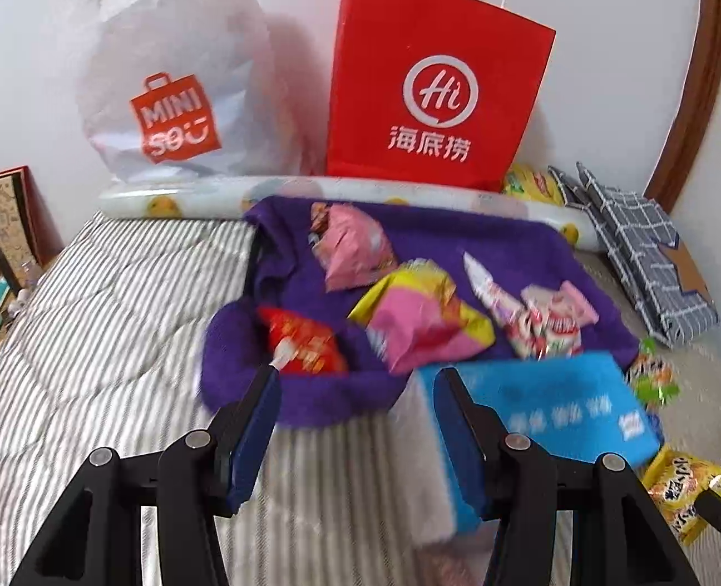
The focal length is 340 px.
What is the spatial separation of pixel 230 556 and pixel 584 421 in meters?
0.198

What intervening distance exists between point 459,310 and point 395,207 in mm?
156

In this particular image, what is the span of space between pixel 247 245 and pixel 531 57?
36.9 cm

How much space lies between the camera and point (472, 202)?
0.360 meters

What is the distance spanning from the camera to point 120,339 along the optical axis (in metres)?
0.211

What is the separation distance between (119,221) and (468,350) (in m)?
0.381

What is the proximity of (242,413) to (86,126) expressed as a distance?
1.316 ft

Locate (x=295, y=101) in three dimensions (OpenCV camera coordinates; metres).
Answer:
(-0.088, -0.260, 0.406)

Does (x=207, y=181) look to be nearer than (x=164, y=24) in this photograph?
No

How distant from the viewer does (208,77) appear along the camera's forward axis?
249mm

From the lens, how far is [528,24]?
24.7 centimetres

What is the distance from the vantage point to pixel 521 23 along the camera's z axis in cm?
24.8

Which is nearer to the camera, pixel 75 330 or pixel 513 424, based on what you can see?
pixel 513 424

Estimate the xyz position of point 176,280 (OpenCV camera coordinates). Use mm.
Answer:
(-160, -10, 267)

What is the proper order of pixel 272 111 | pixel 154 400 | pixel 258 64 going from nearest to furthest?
pixel 154 400 → pixel 258 64 → pixel 272 111

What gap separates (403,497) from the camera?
0.166m

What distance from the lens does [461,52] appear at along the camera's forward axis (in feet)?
0.926

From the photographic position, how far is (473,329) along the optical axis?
0.737ft

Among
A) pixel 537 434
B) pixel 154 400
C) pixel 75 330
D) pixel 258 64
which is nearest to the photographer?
pixel 537 434

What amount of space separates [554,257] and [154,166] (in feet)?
1.497

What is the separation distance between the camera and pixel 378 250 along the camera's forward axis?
278 mm

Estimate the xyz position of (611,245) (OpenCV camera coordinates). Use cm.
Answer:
(34.6, -6.4, 37.7)

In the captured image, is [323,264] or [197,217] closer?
[323,264]
